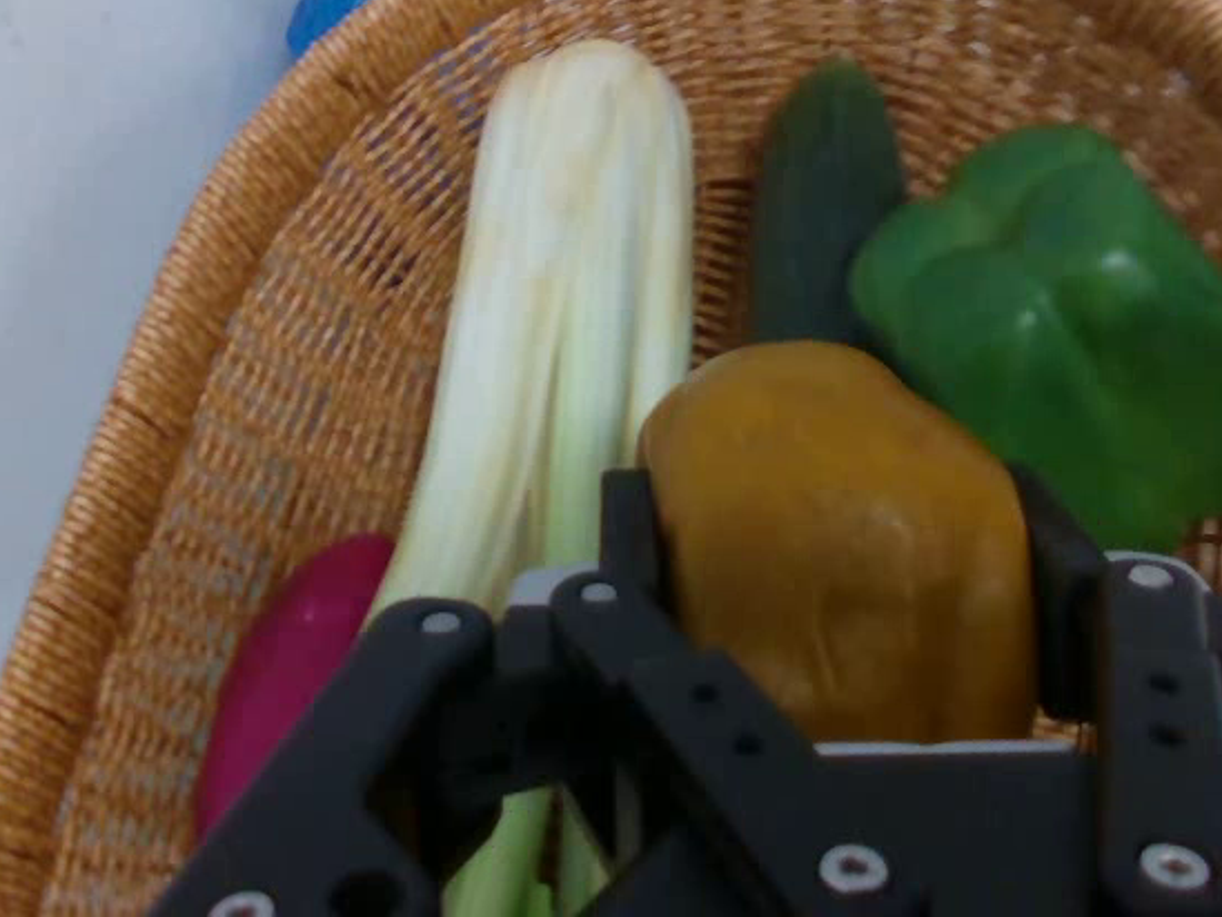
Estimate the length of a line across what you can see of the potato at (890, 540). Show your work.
Physical size ~ 4.4 cm
Edges: (671, 552), (1027, 533)
Apparent size = sqrt((1027 - 671)**2 + (552 - 533)**2) = 357 px
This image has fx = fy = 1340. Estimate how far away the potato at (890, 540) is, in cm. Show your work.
Depth = focal length * physical size / apparent size = 1340 * 4.4 / 357 = 16.5 cm
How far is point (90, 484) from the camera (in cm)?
30.5
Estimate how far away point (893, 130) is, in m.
0.341
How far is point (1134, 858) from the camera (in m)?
0.096
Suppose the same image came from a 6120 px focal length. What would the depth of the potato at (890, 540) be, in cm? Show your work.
Depth = focal length * physical size / apparent size = 6120 * 4.4 / 357 = 75.4 cm
